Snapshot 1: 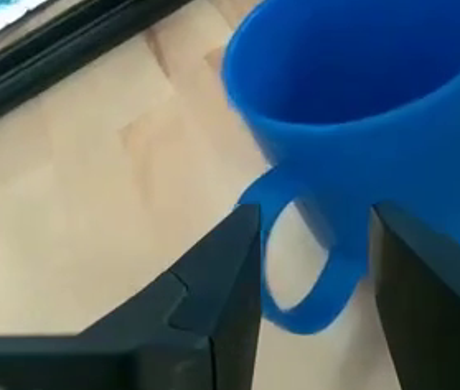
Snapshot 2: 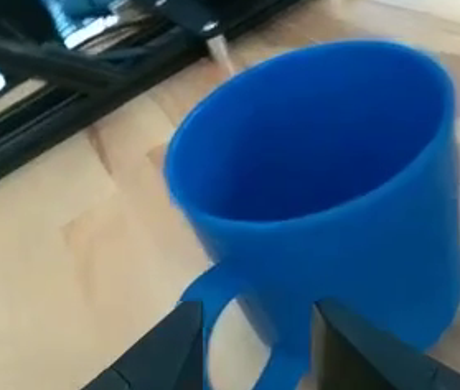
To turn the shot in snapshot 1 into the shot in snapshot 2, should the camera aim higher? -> yes
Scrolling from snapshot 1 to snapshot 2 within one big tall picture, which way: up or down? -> up
